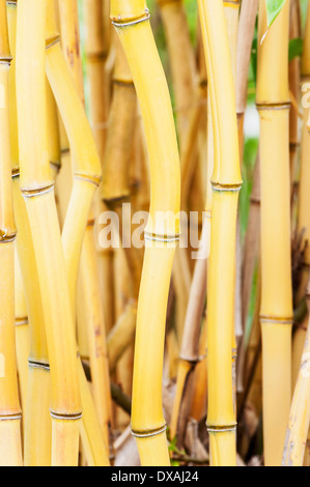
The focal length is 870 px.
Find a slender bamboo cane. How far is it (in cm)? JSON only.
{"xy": [191, 335], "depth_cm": 90.2}
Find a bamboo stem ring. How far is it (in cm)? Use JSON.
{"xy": [133, 22], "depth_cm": 65.6}
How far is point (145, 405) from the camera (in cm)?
73.3
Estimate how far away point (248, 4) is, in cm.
76.5
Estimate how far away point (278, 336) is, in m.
0.854
